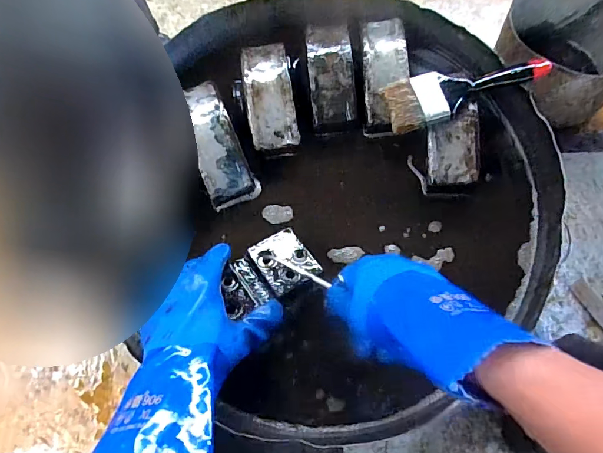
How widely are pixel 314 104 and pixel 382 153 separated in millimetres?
114

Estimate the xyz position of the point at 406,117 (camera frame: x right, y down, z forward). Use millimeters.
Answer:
(128, -133, 492)

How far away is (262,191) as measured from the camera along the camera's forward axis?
55.6 cm

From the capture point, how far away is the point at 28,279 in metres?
0.938

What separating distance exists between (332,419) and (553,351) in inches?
10.69

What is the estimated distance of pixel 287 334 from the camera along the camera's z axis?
50.5 cm

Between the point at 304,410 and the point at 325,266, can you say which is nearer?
the point at 304,410

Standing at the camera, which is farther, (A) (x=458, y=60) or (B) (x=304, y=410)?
(A) (x=458, y=60)

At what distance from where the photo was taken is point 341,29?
1.845 ft

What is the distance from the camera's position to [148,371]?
0.353 meters

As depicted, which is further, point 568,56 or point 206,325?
point 568,56

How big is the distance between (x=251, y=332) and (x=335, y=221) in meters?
0.195

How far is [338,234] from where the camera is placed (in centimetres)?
53.3

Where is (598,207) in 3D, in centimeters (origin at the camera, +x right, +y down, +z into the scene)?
(62.8, -3.9, 84.2)

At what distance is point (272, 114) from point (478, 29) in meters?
0.770

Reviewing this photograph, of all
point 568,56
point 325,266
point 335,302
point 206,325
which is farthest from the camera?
point 568,56

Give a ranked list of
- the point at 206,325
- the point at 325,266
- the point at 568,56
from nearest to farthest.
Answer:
the point at 206,325 → the point at 325,266 → the point at 568,56

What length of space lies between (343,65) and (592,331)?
71.4cm

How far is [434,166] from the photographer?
49.9 cm

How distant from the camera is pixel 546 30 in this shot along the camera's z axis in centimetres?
98.1

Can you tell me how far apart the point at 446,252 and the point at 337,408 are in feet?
0.758

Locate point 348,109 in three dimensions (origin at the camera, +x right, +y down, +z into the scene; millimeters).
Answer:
(64, -157, 543)

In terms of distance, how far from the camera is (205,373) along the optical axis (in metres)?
0.347
